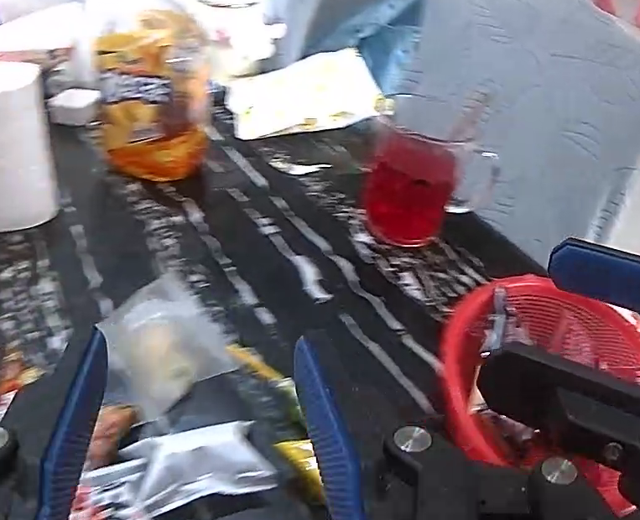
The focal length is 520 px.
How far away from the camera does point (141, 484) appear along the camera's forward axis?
22.2cm

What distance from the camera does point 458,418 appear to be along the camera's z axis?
0.252 metres

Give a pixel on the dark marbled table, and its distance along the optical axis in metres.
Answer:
(165, 246), 0.397 metres

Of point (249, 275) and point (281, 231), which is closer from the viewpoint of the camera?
point (249, 275)

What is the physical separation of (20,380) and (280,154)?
371 mm

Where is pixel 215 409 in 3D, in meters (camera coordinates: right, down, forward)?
(-0.059, 0.091, 0.296)

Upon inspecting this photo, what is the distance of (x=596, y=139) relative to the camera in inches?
23.83

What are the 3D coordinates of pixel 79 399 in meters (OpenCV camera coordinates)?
(-0.045, 0.028, 0.089)

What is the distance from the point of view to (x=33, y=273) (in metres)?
0.345

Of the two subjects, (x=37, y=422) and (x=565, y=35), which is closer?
(x=37, y=422)

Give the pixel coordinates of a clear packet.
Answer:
(161,355)

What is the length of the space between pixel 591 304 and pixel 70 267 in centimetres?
39.0

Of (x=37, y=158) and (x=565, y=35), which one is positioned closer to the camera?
(x=37, y=158)

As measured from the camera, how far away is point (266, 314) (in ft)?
1.185

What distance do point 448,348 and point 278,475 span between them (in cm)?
11.8

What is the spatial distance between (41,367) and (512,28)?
0.727 m

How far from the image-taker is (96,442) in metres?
0.225

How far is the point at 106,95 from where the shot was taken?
1.331ft

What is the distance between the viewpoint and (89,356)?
0.100 meters
